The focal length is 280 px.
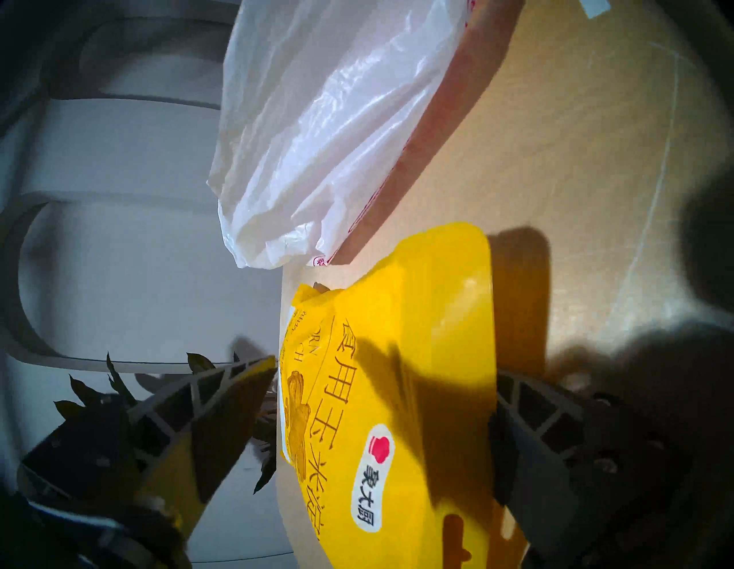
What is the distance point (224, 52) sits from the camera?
146.2cm

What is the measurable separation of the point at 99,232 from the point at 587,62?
1.792 meters

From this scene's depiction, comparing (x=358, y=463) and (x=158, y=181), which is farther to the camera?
(x=158, y=181)

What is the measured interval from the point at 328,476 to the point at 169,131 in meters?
1.622

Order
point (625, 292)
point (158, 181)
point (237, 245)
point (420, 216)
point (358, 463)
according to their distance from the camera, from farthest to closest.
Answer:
point (158, 181), point (237, 245), point (420, 216), point (358, 463), point (625, 292)

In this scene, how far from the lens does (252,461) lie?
1288mm

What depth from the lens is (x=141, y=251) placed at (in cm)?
127.1

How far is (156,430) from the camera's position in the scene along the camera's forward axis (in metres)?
0.060

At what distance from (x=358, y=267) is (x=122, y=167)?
1510 mm

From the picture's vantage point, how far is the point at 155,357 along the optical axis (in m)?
1.288

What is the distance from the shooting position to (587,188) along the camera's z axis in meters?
0.072

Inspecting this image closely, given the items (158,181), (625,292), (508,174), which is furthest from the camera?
(158,181)

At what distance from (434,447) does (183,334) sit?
1.594 m

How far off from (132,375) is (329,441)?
1412mm

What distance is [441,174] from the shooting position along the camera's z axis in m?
0.132

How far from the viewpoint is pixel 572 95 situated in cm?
7.3

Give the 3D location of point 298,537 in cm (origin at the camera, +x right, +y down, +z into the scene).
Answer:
(-9.1, 35.7, 33.5)

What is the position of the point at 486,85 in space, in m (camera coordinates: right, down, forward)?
(0.053, -0.084, 0.107)

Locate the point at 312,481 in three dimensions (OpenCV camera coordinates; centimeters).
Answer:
(-2.8, 11.2, 14.6)

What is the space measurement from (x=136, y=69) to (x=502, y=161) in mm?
2169

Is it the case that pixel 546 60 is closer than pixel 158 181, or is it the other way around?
pixel 546 60

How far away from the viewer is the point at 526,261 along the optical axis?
0.090 meters

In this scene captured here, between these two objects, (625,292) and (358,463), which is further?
(358,463)
